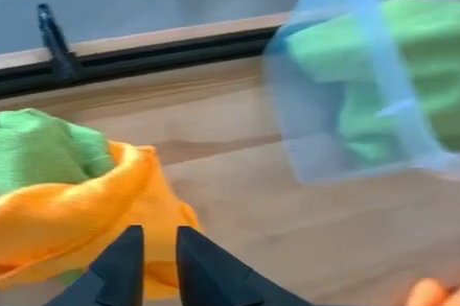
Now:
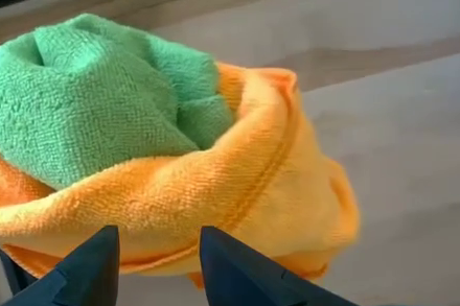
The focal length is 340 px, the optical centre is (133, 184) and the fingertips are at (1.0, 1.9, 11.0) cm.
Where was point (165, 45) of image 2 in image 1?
[78, 128]
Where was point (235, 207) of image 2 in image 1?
[115, 211]
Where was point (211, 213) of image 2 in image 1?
[100, 214]
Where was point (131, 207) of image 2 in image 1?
[48, 207]
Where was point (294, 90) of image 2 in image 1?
[153, 155]
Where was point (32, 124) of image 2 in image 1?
out of view
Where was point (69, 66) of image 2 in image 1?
[20, 129]
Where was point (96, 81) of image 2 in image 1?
[35, 137]
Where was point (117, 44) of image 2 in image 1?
[49, 122]
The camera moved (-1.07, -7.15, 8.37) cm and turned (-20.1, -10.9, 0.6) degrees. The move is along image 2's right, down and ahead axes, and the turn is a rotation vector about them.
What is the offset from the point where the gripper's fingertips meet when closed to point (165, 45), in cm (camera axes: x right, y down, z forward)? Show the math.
Match in image 1: (78, 128)
Lens distortion: small
With the camera's turn undone = (78, 128) rotated by (20.1, 10.9, -0.6) degrees = (140, -6)
Shift in y = -6 - 45 = -51 px
Pixels from centre = -6 - 184 = -190 px
Depth = (focal length · move down - pixels from centre · move ahead) / shift = (340 · (-7.15) - (-190) · 8.37) / (-51) = (-2431 - (-1590.3)) / (-51) = -840.7 / (-51) = 16.5 cm
Right of the camera = (x - centre x) · depth / focal length = (165 - 133) · 16.5 / 340 = 1.6 cm
Down from the camera = (y - centre y) · depth / focal length = (45 - 184) · 16.5 / 340 = -6.7 cm
From the fingertips = (right, down, depth) - fingertips = (1.6, -6.7, 16.5) - (1.0, 1.9, 11.0) = (0.6, -8.6, 5.5) cm
If I closed now, would that point be between the fingertips? no
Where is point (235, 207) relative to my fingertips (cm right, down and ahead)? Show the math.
Match in image 1: (115, 211)
Lens distortion: small
With the camera's turn undone = (115, 211) rotated by (20.1, 10.9, -0.6) degrees = (181, 89)
Shift in y = 89 - 207 = -118 px
Pixels from centre = 89 - 184 = -95 px
Depth = (focal length · move down - pixels from centre · move ahead) / shift = (340 · (-7.15) - (-95) · 8.37) / (-118) = (-2431 - (-795.15)) / (-118) = -1635.85 / (-118) = 13.9 cm
Right of the camera = (x - centre x) · depth / focal length = (235 - 133) · 13.9 / 340 = 4.2 cm
Down from the camera = (y - centre y) · depth / focal length = (207 - 184) · 13.9 / 340 = 0.9 cm
From the fingertips = (right, down, depth) - fingertips = (4.2, 0.9, 13.9) - (1.0, 1.9, 11.0) = (3.2, -1.0, 2.9) cm
If I closed now, would that point be between the fingertips? no
